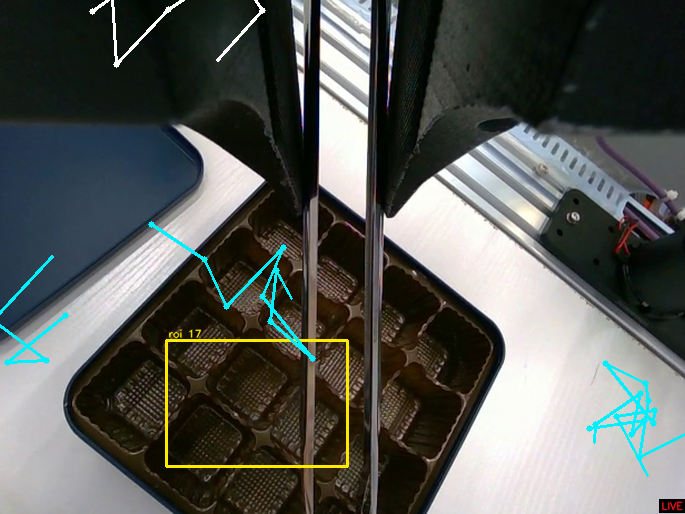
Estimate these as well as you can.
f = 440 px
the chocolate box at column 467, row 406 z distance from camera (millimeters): 255
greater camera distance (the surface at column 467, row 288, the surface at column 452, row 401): surface at column 467, row 288
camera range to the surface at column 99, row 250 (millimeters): 277
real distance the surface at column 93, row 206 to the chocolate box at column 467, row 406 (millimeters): 269
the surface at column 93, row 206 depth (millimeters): 285
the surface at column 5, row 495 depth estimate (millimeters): 224
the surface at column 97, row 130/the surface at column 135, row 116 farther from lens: surface at column 97, row 130
